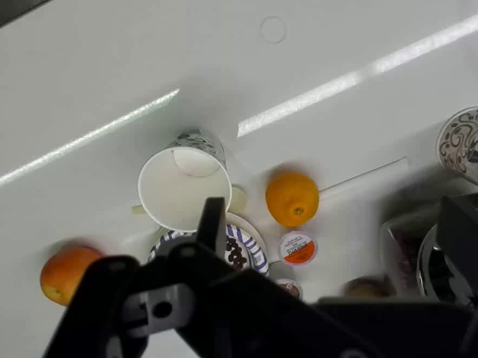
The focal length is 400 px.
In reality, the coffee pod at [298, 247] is 4.4 centimetres wide.
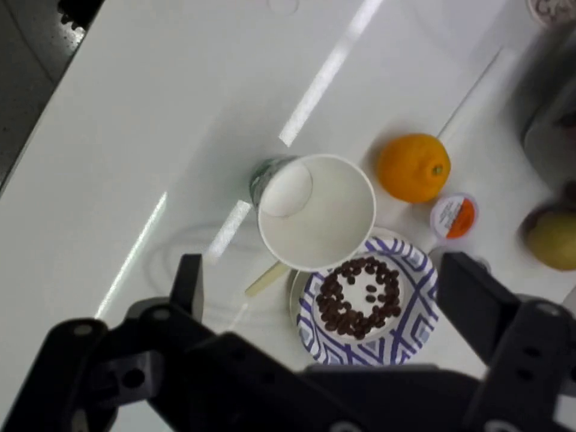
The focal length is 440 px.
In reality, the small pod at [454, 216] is 4.7 centimetres wide.
